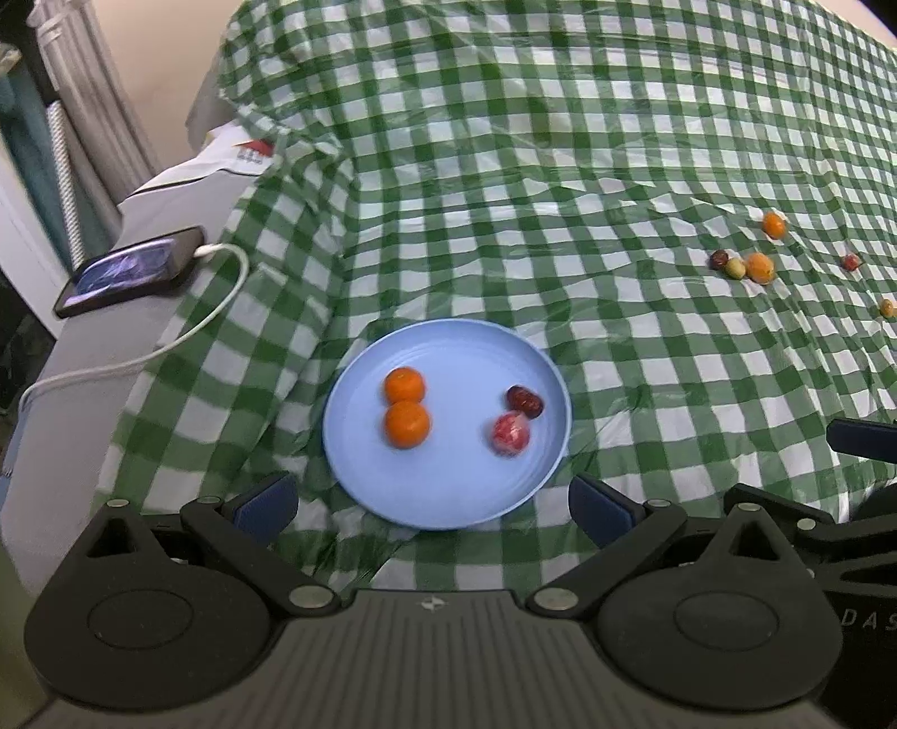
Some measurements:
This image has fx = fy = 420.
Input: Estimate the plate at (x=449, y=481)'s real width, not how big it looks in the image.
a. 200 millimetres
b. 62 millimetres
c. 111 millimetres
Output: a.
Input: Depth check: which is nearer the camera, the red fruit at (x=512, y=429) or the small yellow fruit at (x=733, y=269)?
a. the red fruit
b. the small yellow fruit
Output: a.
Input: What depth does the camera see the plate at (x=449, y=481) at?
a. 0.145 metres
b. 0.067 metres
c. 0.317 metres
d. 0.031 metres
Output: c.
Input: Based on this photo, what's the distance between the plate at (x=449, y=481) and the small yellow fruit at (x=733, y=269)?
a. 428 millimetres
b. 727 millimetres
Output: a.
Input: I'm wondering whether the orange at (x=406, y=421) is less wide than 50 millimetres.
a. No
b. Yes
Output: b.
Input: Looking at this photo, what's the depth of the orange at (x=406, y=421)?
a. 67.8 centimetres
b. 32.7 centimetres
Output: b.
